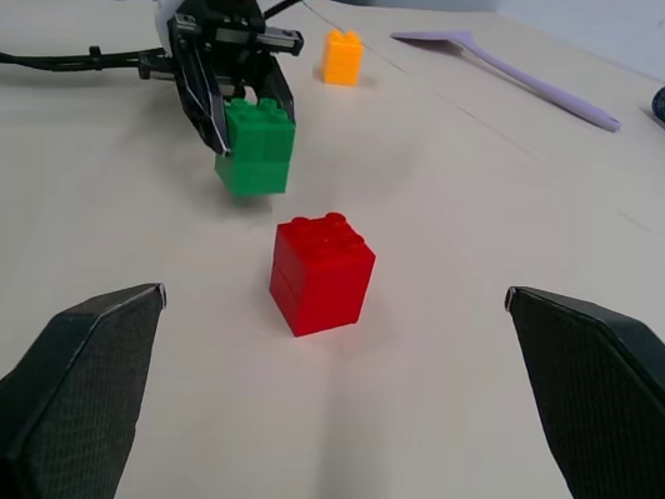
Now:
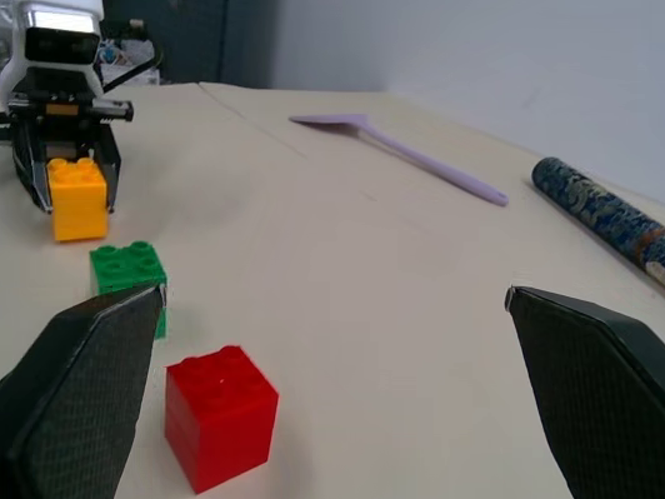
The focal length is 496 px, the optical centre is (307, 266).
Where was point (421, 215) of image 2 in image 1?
[522, 134]
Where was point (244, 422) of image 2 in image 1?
[342, 275]
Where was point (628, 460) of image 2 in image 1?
on the gripper
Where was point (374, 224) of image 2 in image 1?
[472, 138]
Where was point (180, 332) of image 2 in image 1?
[282, 212]
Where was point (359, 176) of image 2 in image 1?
[460, 93]
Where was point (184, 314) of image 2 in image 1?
[285, 198]
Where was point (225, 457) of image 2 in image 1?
[323, 306]
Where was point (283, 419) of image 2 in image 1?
[373, 290]
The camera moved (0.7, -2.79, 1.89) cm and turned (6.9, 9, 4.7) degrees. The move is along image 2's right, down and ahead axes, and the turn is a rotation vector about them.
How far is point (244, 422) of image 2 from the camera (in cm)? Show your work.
In image 1: (342, 275)
Lens distortion: small
Without the rotation = (342, 275) rotated by (-6.9, -9, -4.7) degrees = (267, 336)
Disparity in y = 336 - 422 = -86 px
Pixels from centre = 336 - 266 = 70 px
Depth = (focal length × move down - pixels from centre × move ahead) / disparity = (496 × (-2.79) - 70 × 1.89) / (-86) = (-1383.84 - 132.3) / (-86) = -1516.14 / (-86) = 17.6 cm
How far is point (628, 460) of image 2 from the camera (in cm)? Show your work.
In image 1: it moves with the camera, so can't triangulate
Estimated depth ≈ 6.5 cm
